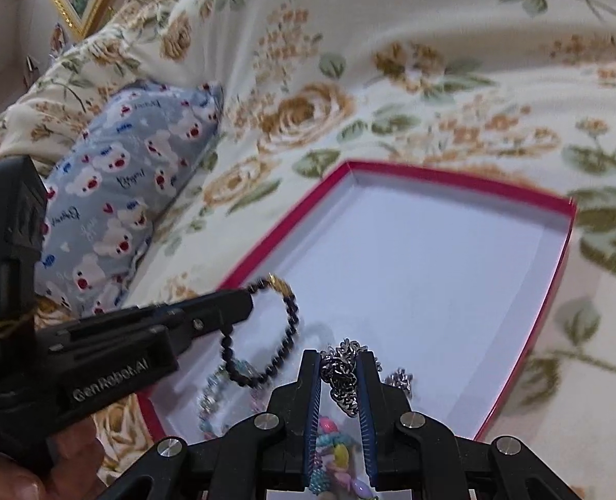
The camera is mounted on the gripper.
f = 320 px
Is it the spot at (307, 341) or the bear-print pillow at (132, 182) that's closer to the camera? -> The spot at (307, 341).
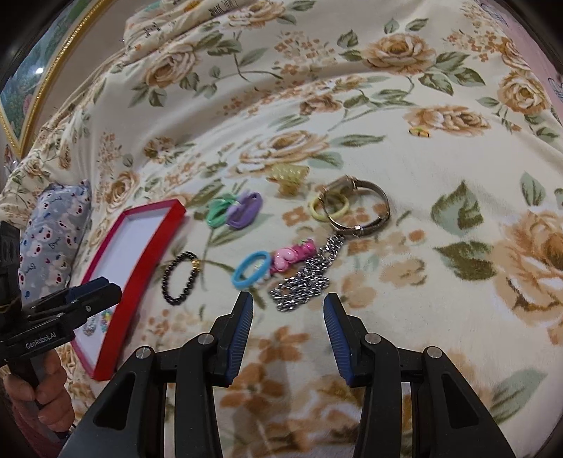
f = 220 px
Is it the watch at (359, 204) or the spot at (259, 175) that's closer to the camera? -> The watch at (359, 204).
